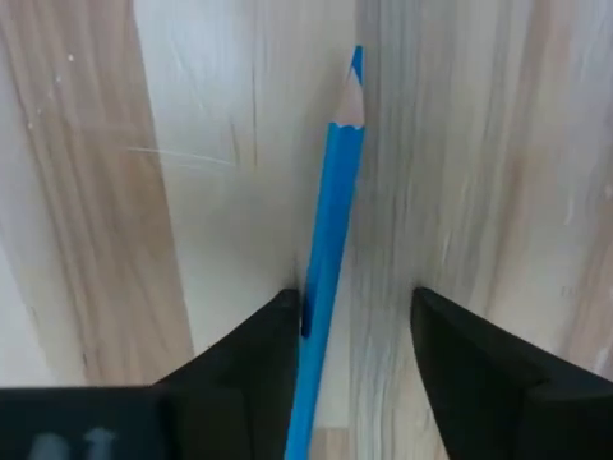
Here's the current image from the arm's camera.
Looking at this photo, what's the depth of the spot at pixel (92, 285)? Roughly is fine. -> 10 cm
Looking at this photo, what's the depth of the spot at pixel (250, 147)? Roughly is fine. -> 8 cm
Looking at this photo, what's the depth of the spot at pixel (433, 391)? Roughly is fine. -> 9 cm
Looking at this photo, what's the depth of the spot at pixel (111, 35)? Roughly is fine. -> 8 cm
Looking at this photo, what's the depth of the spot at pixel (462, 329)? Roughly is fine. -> 8 cm
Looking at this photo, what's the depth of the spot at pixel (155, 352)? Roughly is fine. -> 11 cm
